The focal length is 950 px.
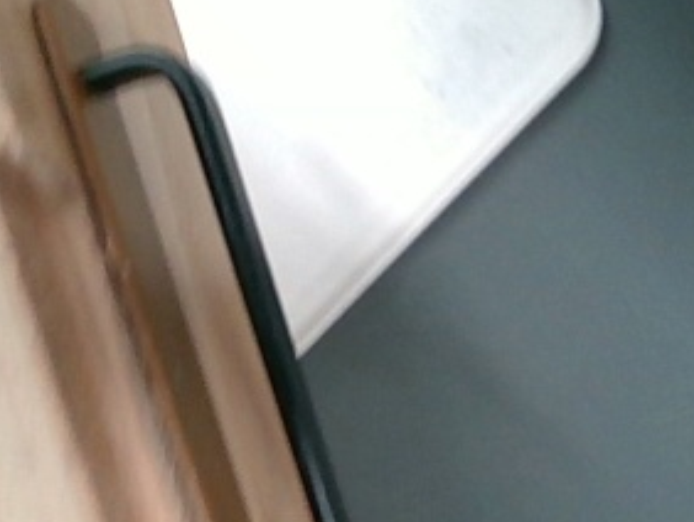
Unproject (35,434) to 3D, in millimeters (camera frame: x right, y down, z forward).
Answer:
(-107, 60, 324)

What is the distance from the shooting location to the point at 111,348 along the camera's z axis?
21.4 cm

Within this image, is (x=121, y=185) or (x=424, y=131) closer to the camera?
(x=121, y=185)

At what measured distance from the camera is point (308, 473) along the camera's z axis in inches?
9.58

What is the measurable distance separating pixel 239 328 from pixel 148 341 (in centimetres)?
8.0

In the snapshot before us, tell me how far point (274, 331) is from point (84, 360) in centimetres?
5.4

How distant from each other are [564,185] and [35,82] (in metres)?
0.323

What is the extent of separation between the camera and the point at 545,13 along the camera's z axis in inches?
18.93

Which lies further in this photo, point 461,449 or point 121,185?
point 461,449

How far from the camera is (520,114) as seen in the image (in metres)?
0.486

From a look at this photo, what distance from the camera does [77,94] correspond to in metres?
0.236

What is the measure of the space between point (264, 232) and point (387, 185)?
0.072 metres

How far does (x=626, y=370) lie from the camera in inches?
19.12

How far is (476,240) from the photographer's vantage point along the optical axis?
1.634 ft

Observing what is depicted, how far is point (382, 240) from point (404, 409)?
9.3cm

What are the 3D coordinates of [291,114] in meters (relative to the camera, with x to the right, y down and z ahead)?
(-0.029, -0.077, 0.514)

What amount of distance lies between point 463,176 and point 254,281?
10.55 inches

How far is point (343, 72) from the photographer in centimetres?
50.6

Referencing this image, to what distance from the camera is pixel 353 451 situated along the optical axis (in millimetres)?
523

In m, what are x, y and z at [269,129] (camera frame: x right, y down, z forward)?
(-0.041, -0.069, 0.517)
